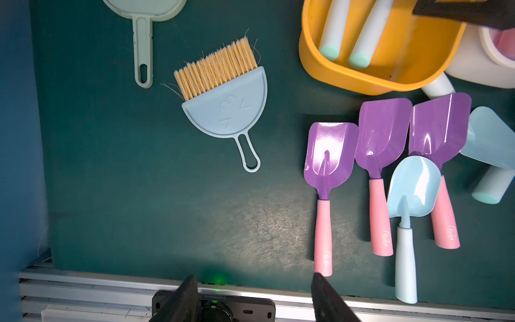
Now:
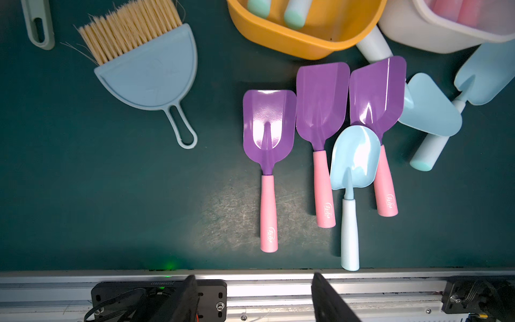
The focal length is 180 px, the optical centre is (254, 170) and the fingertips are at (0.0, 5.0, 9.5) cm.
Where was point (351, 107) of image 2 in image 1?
[410, 139]
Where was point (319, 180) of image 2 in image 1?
[376, 208]
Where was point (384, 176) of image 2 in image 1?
[444, 207]
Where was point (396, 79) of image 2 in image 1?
[459, 114]
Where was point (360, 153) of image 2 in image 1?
[418, 183]
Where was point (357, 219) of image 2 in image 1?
[414, 249]
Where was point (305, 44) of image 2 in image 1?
[370, 84]
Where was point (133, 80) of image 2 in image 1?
[212, 113]
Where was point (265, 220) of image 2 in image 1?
[321, 243]
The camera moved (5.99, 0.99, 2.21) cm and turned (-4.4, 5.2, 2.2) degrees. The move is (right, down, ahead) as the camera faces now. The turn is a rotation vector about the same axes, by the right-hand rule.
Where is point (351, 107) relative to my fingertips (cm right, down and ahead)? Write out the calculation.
Same point in image 1: (410, 139)
Lens distortion: small
Without the rotation = (410, 139) rotated by (4.4, -5.2, -2.2) degrees = (384, 122)
Parallax in x = 384 - 351 = 33 px
Pixels from centre = 384 - 254 = 130 px
Depth = (focal length * move right - pixels from centre * move ahead) / parallax = (180 * 5.99 - 130 * 2.21) / 33 = (1078.2 - 287.3) / 33 = 790.9 / 33 = 24.0 cm
Right of the camera ~ 12.9 cm
Down from the camera ~ -7.9 cm
From the fingertips = (right, down, depth) - fingertips = (12.9, -7.9, 24.0) - (0.0, 5.0, 9.5) = (12.9, -12.9, 14.5) cm
Between the fingers? no
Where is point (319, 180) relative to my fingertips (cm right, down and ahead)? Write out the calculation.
Same point in image 1: (376, 208)
Lens distortion: small
Without the rotation = (376, 208) rotated by (4.4, -5.2, -2.2) degrees = (353, 188)
Parallax in x = 353 - 319 = 34 px
Pixels from centre = 353 - 254 = 99 px
Depth = (focal length * move right - pixels from centre * move ahead) / parallax = (180 * 5.99 - 99 * 2.21) / 34 = (1078.2 - 218.79) / 34 = 859.41 / 34 = 25.3 cm
Right of the camera = (x - centre x) * depth / focal length = (319 - 254) * 25.3 / 180 = 9.1 cm
Down from the camera = (y - centre y) * depth / focal length = (180 - 170) * 25.3 / 180 = 1.4 cm
From the fingertips = (right, down, depth) - fingertips = (9.1, 1.4, 25.3) - (0.0, 5.0, 9.5) = (9.1, -3.6, 15.8) cm
Between the fingers? no
